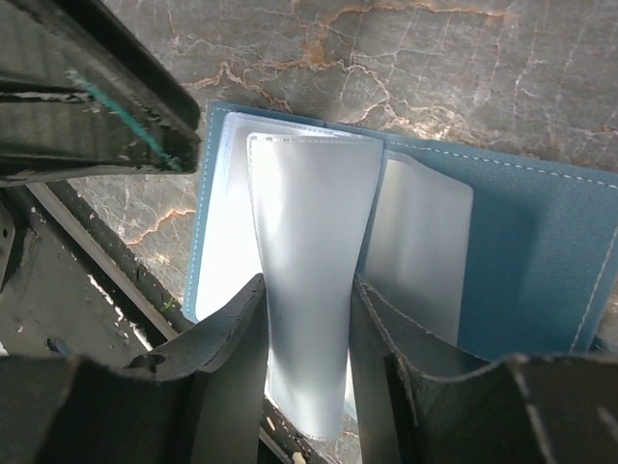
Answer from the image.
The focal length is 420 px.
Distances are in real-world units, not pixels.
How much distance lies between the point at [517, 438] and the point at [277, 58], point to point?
Approximately 6.5 inches.

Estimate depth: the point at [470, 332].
Approximately 5.3 inches.

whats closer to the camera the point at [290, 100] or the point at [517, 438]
The point at [517, 438].

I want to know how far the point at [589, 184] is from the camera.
Approximately 4.4 inches.

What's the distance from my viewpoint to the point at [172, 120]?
Approximately 4.9 inches.

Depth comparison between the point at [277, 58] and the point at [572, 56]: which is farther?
The point at [277, 58].

